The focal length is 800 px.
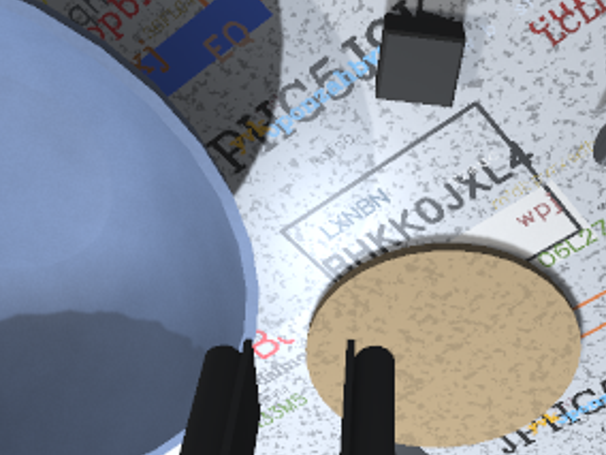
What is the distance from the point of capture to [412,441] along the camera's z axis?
0.29 meters

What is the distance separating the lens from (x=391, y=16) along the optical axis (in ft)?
0.64

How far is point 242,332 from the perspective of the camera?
0.668 feet

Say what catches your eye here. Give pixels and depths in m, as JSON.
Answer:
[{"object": "coaster", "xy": [451, 340], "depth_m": 0.258}, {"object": "block", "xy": [419, 60], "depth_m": 0.190}]

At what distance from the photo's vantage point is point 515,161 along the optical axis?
0.22m
